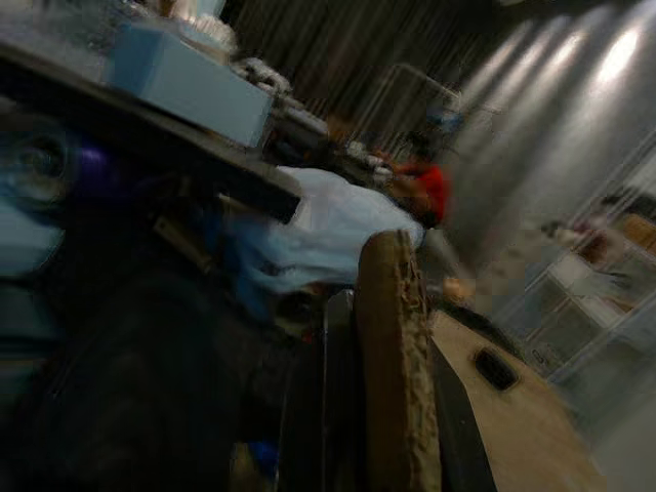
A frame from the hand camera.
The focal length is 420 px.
> I'm wondering how far pixel (x=73, y=280) is from pixel (x=191, y=130). (in centimetres)
~13.4 centimeters
> Which would the camera see as farther away: pixel (x=290, y=211) or pixel (x=249, y=125)?
Pixel (x=249, y=125)
> what is distance of pixel (x=187, y=238) to the camera
(in centimetres)
~31.1 centimeters
> Distance of pixel (x=249, y=125) relative to pixel (x=290, y=211) (centimetres)?
~11.0 centimeters
